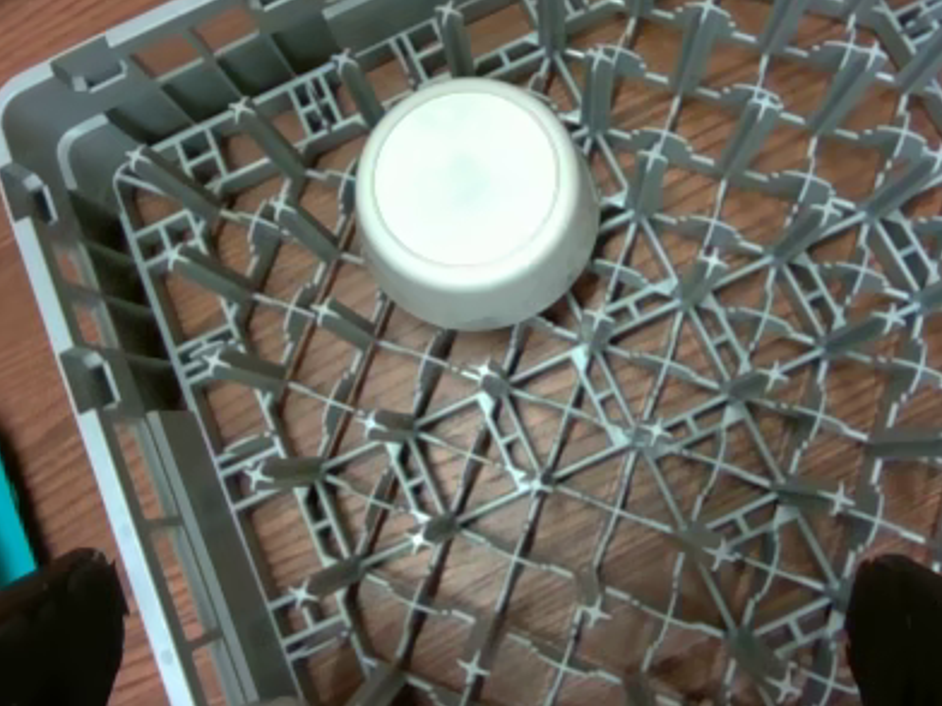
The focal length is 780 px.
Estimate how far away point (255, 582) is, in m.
0.39
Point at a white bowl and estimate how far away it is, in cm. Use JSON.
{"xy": [477, 200], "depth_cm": 33.4}
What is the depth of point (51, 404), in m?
0.44
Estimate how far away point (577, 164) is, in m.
0.34
